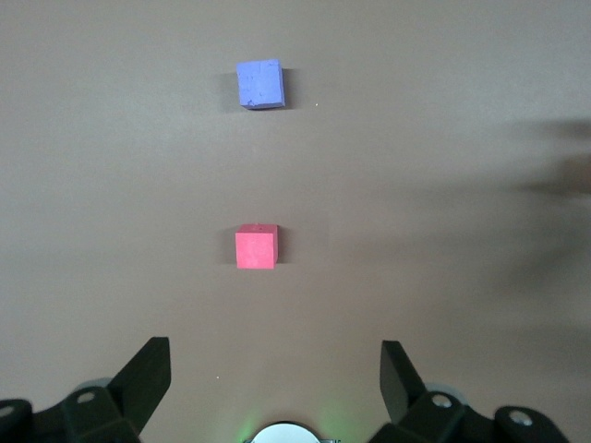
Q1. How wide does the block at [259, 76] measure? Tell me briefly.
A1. I'd say 64 mm.

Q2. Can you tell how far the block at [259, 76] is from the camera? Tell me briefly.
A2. That's 508 mm.

